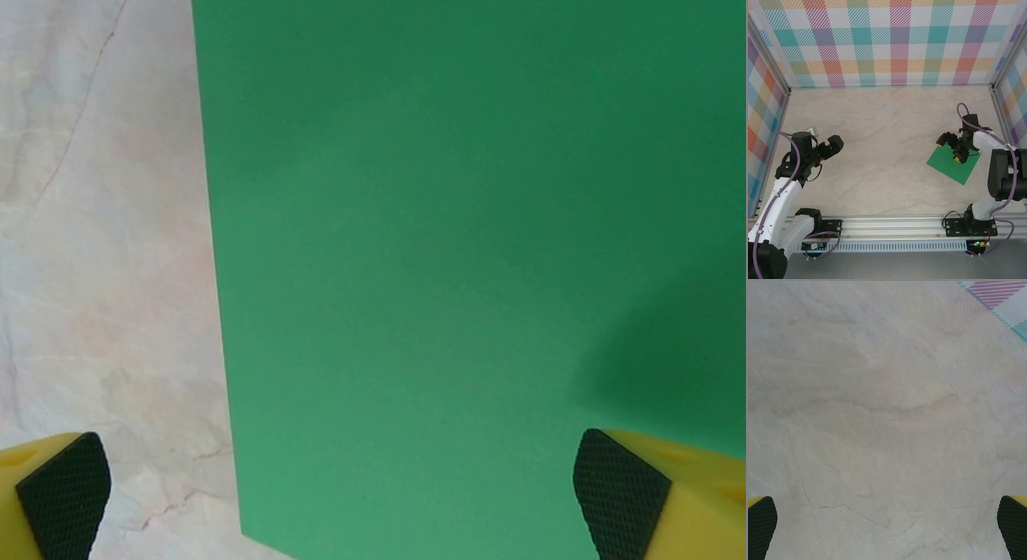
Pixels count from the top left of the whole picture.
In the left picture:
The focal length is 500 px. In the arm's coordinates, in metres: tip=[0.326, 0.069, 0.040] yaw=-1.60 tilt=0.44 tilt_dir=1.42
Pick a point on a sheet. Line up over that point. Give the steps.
Sheet: at (466, 241)
Spot straight below the gripper: (395, 368)
Offset right in the image ≈ 0.014 m
Offset up in the image ≈ 0.034 m
Image right, in the arm's axes = (cos(yaw), sin(yaw)) = (cos(-1.60), sin(-1.60)) = (-0.029, -1.000)
Image up, in the arm's axes = (-sin(yaw), cos(yaw)) = (1.000, -0.029)
Move = offset right × image right + offset up × image up = 0.014 × (-0.029, -1.000) + 0.034 × (1.000, -0.029) = (0.034, -0.015) m
Goal = tip + move = (0.326, 0.069) + (0.034, -0.015) = (0.360, 0.054) m
Length of the move = √(0.034² + (-0.015)²) = 0.037 m
Lined up before the move (within 0.02 m)? 0.037 ≥ 0.02, so no
